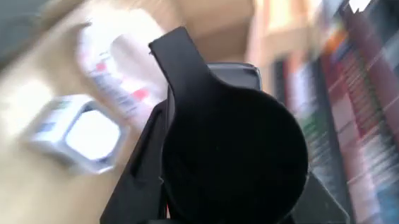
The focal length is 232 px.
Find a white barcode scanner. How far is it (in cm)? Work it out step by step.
Pixel: (80, 134)
Endpoints: (49, 113), (116, 154)
Apparent size = sqrt((116 - 49)**2 + (154 - 113)**2) = 79 px
Physical size ~ 12.2 cm
Distance from the camera = focal length * physical size / apparent size = 232 * 12.2 / 79 = 35.8 cm
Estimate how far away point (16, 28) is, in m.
1.007
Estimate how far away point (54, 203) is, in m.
0.368
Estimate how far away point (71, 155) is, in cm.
33.8
